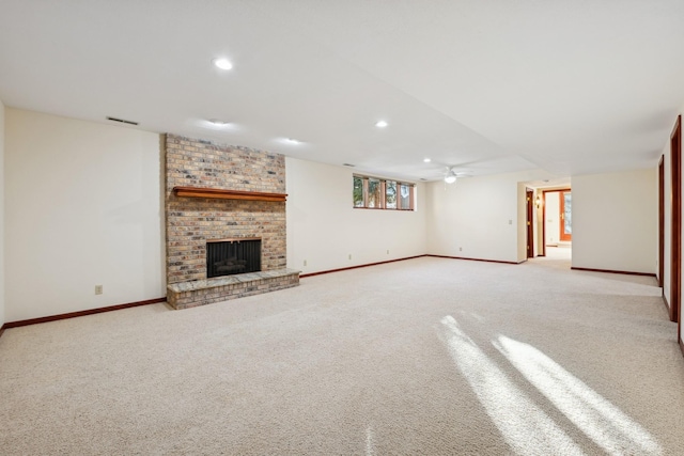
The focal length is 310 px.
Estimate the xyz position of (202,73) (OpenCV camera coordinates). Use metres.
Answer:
(-1.21, -1.35, 2.67)

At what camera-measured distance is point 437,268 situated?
7.39m

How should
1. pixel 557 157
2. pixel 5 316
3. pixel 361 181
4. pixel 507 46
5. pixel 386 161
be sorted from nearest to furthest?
1. pixel 507 46
2. pixel 5 316
3. pixel 557 157
4. pixel 386 161
5. pixel 361 181

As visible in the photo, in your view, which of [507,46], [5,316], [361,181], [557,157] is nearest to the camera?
[507,46]

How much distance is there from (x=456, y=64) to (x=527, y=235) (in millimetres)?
8508

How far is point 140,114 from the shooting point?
371 cm

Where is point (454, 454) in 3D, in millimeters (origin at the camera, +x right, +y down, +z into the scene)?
(553, 1112, 1509)

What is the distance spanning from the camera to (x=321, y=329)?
3305mm

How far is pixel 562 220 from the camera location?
42.0 feet

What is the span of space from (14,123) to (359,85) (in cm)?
396

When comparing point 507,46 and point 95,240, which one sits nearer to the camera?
point 507,46

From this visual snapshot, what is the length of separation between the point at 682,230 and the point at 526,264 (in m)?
5.48

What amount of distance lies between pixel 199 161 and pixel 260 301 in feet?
7.82

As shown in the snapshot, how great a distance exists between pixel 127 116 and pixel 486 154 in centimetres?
576

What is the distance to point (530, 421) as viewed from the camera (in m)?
1.76

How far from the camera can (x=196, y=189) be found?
181 inches

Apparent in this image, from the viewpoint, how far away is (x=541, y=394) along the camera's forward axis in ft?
6.66

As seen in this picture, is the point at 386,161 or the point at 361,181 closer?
the point at 386,161

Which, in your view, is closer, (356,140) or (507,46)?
(507,46)

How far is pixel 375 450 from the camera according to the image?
1548 mm

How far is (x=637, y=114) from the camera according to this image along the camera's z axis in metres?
3.10

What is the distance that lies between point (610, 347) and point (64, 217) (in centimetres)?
605

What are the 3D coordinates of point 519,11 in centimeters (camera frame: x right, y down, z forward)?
(91, -111, 158)
